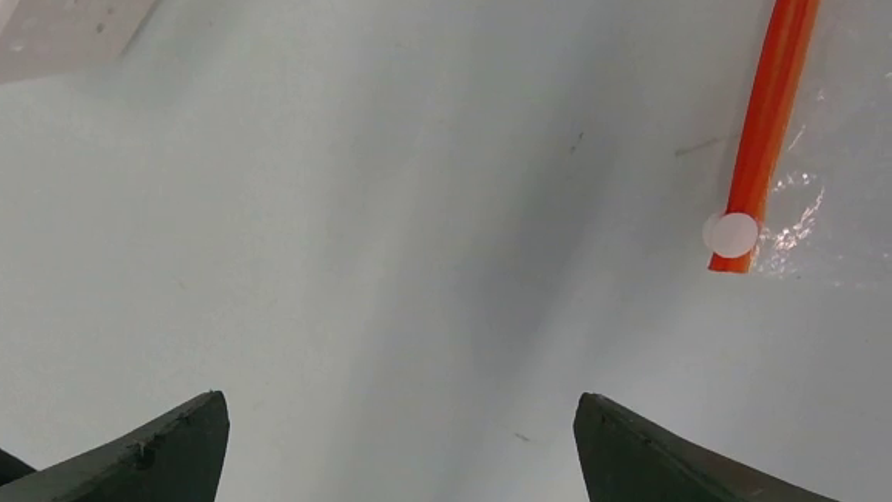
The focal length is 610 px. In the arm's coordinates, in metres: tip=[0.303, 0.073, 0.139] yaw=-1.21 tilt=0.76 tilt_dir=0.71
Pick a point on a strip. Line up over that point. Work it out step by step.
Strip: at (772, 102)
Spot straight below the gripper: (494, 309)
Offset right in the picture: about 0.100 m
Offset up in the picture: about 0.080 m
Picture right, in the arm's axes = (cos(yaw), sin(yaw)) = (cos(-1.21), sin(-1.21)) = (0.353, -0.936)
Picture up, in the arm's axes = (-sin(yaw), cos(yaw)) = (0.936, 0.353)
Move = offset right * picture right + offset up * picture up = 0.100 * (0.353, -0.936) + 0.080 * (0.936, 0.353) = (0.110, -0.065) m
Goal = tip + move = (0.303, 0.073) + (0.110, -0.065) = (0.413, 0.008) m
Distance to move = sqrt(0.110^2 + (-0.065)^2) = 0.128 m
Lined up before moving (within 0.02 m)? 0.128 >= 0.02, so no
